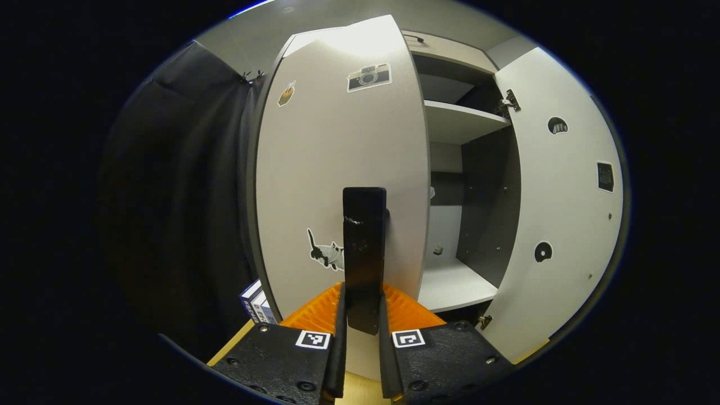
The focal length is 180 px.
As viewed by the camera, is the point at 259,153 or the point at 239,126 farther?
the point at 239,126

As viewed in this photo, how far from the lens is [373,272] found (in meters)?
0.11

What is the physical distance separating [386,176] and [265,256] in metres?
0.24

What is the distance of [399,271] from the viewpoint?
0.491 ft

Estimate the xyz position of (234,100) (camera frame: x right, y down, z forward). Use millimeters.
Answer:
(-585, -550, 544)

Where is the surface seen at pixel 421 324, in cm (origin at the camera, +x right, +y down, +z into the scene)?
(3.4, 7.5, 7.5)

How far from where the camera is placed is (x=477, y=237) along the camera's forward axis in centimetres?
42.6

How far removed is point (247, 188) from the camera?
0.816 ft

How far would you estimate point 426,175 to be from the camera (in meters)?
0.14

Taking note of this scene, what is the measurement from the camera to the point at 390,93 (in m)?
0.14

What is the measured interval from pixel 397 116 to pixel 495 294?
46.8 cm

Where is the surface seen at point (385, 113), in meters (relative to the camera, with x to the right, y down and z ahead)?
(0.023, -0.096, 0.146)

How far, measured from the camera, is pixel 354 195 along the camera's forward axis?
11.2 centimetres

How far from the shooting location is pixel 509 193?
0.30 meters

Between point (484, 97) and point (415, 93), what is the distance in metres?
0.38

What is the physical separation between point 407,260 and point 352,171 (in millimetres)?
105

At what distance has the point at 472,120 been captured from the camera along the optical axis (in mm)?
293

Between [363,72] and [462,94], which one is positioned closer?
[363,72]

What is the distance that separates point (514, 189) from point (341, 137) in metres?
0.37

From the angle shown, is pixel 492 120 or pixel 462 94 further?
pixel 462 94

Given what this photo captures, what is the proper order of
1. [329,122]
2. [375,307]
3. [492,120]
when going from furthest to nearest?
[492,120] → [329,122] → [375,307]

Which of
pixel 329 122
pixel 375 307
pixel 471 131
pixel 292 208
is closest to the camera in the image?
pixel 375 307

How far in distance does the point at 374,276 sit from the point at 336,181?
11.1cm
